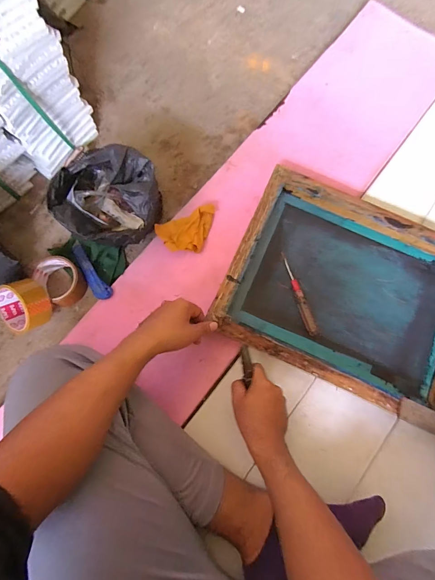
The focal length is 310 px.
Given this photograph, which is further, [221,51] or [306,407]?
[221,51]

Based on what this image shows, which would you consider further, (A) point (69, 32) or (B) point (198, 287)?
(A) point (69, 32)

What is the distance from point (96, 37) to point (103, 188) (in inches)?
19.07

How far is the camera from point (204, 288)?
60.4 cm

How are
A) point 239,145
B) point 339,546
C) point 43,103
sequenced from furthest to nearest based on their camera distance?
1. point 239,145
2. point 43,103
3. point 339,546

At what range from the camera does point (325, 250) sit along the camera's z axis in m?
0.638

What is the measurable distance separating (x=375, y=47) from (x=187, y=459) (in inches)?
36.84

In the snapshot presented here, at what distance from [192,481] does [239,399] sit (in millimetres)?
136

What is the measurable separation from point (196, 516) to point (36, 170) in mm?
703

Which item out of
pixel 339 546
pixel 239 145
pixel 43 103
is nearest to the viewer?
pixel 339 546

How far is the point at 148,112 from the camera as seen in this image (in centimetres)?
70.9

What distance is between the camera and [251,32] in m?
0.760

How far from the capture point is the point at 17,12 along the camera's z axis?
447 mm

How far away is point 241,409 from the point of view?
0.492 metres

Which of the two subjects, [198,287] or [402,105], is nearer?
[198,287]

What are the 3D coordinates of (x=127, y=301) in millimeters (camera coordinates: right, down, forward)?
(-171, 22, 594)

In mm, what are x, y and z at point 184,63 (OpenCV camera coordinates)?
(-79, -539, 739)

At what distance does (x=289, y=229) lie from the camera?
64.5 cm

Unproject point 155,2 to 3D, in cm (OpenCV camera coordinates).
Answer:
(-15.6, -71.4, 76.8)

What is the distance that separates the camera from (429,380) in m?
0.587

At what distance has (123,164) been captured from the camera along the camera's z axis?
511mm

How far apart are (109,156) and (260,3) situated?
0.621 metres

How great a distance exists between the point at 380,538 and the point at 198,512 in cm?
30.9
